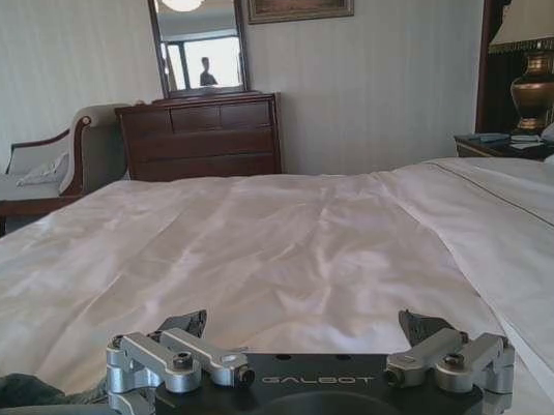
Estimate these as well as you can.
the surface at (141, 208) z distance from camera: 1210 mm
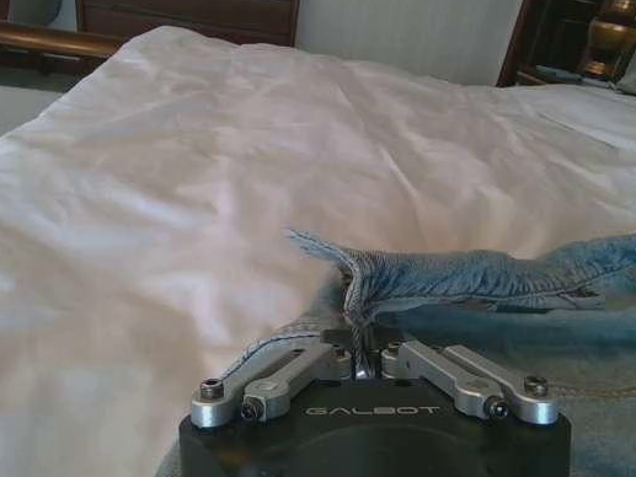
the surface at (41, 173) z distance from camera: 431 mm
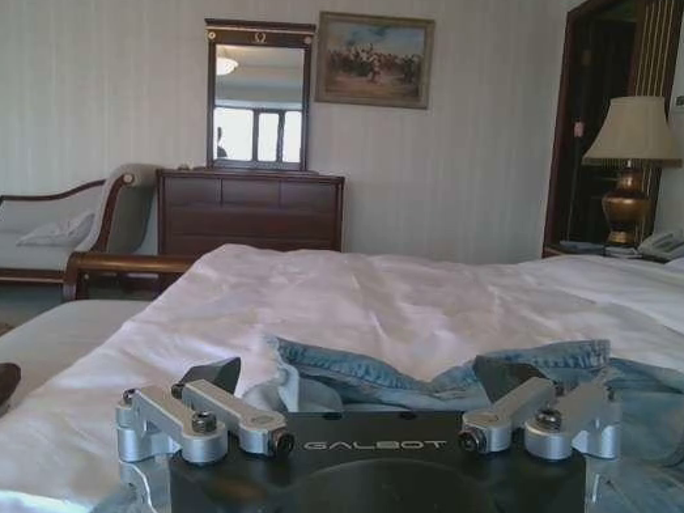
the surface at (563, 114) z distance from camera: 3706 mm
